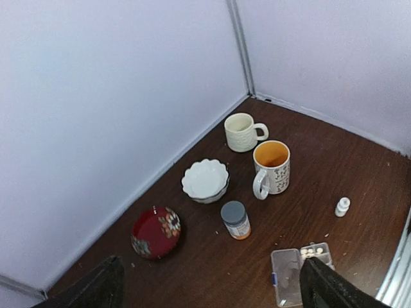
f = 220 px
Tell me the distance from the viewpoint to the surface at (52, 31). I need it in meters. 0.341 m.
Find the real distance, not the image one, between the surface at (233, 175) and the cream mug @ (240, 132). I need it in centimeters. 13.1 cm.
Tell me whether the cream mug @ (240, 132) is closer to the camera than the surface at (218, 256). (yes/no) No.
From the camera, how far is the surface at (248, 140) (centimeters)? 65.2 cm.
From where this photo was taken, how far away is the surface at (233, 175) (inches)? 24.8 in.
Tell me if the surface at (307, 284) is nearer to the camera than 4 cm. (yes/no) No.
